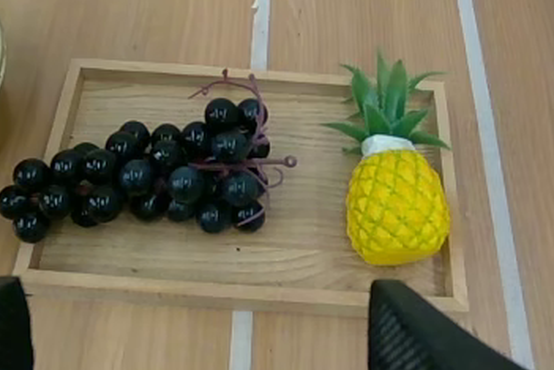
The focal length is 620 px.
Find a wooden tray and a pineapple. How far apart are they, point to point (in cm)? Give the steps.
Wooden tray: at (300, 264), depth ≈ 37.4 cm
Pineapple: at (398, 212), depth ≈ 33.1 cm
Offset across the image ≈ 6.2 cm
Depth offset = 37.4 − 33.1 = 4.3 cm
Distance = √(offset across the image² + depth offset²) = √(6.2² + 4.3²) = 7.5 cm
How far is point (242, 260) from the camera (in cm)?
37.4
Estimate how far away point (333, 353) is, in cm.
35.7
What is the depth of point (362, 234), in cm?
34.1
